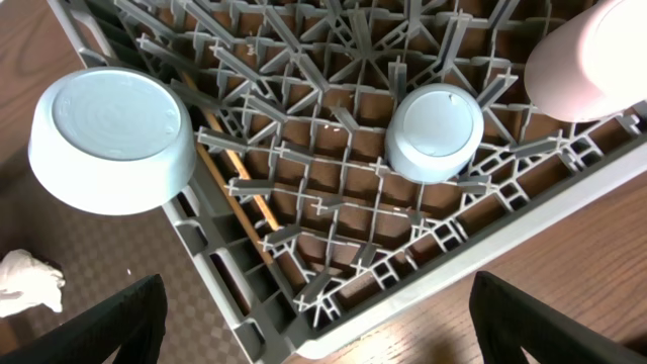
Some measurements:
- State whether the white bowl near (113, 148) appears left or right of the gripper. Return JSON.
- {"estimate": "left"}
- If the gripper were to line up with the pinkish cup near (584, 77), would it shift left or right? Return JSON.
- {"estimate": "right"}
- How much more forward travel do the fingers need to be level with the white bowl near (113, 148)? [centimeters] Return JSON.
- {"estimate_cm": 14.0}
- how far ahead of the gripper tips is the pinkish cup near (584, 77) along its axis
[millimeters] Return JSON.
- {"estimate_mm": 118}
